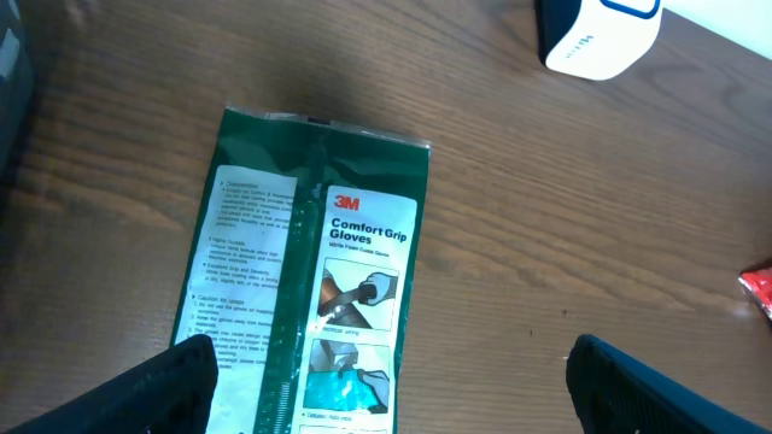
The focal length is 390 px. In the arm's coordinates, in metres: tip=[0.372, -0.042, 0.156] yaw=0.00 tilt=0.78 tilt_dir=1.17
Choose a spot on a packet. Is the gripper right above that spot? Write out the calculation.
Packet: at (298, 285)
Where the gripper would land: (295, 332)
Gap right in the image ≈ 0.000 m
Gap up in the image ≈ 0.027 m
Image right, in the arm's axes = (cos(yaw), sin(yaw)) = (cos(0.00), sin(0.00)) = (1.000, 0.000)
Image up, in the arm's axes = (-sin(yaw), cos(yaw)) = (0.000, 1.000)
Move = gap right × image right + gap up × image up = 0.000 × (1.000, 0.000) + 0.027 × (0.000, 1.000) = (0.000, 0.027) m
New position = tip + move = (0.372, -0.042) + (0.000, 0.027) = (0.372, -0.015) m
Length of the move = √(0.000² + 0.027²) = 0.027 m
Lined up (within 0.02 m)? 0.027 ≥ 0.02, so no
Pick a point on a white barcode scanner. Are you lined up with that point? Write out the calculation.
White barcode scanner: at (596, 31)
Where the gripper would land: (295, 332)
Gap right in the image ≈ 0.229 m
Gap up in the image ≈ 0.244 m
Image right, in the arm's axes = (cos(yaw), sin(yaw)) = (cos(0.00), sin(0.00)) = (1.000, 0.000)
Image up, in the arm's axes = (-sin(yaw), cos(yaw)) = (0.000, 1.000)
Move = gap right × image right + gap up × image up = 0.229 × (1.000, 0.000) + 0.244 × (0.000, 1.000) = (0.229, 0.244) m
New position = tip + move = (0.372, -0.042) + (0.229, 0.244) = (0.601, 0.202) m
Length of the move = √(0.229² + 0.244²) = 0.335 m
Lined up (within 0.02 m)? 0.335 ≥ 0.02, so no
